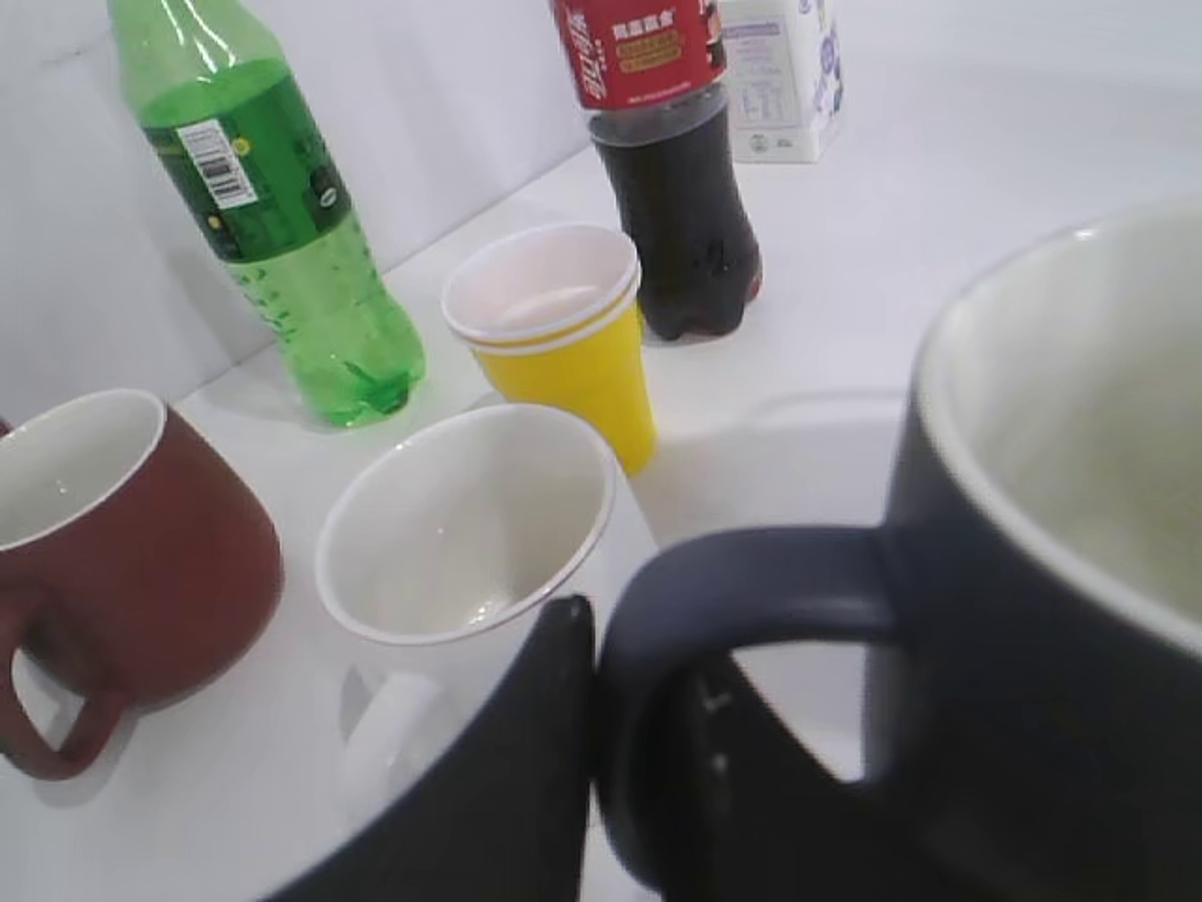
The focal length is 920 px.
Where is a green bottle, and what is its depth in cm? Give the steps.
Pixel: (273, 209)
Opposite edges: (202, 232), (334, 165)
Size in pixels = √((334 − 202)² + (232 − 165)²) = 148 px
Physical size ≈ 5.8 cm
Distance from the camera = focal length × physical size / size in pixels = 920 × 5.8 / 148 = 36.1 cm
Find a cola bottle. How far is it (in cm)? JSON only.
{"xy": [669, 171], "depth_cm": 36.2}
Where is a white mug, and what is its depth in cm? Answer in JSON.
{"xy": [461, 538], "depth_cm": 28.0}
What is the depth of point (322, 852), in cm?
26.8
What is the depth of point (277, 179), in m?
0.358
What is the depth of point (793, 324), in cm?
40.7
